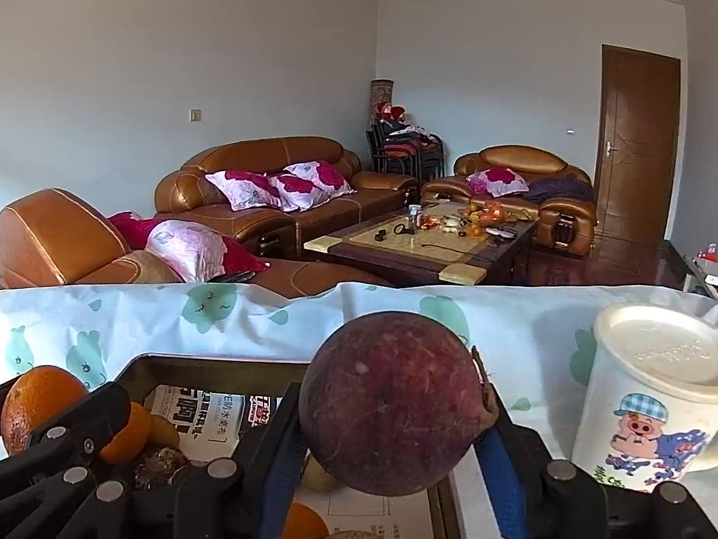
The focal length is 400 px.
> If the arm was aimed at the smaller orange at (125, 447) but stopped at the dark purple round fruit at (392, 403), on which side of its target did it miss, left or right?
right
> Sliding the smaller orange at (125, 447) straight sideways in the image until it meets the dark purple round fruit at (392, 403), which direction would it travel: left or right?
right
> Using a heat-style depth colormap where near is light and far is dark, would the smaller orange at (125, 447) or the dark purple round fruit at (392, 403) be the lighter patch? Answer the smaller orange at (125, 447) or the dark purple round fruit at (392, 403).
the dark purple round fruit
